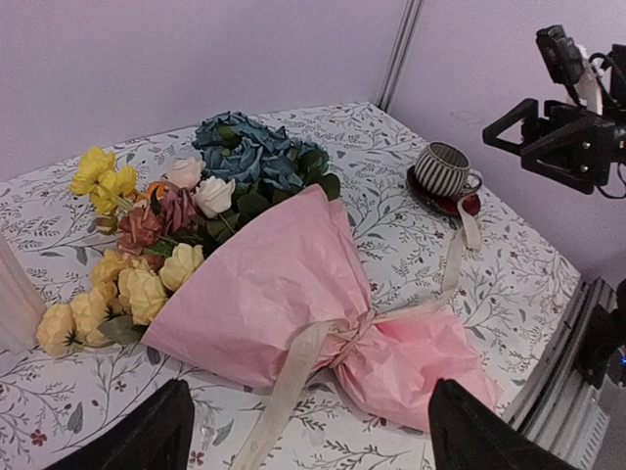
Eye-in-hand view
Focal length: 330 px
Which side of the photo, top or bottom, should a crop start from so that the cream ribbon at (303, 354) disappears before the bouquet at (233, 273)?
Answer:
bottom
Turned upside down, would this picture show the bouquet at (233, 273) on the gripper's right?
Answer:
yes
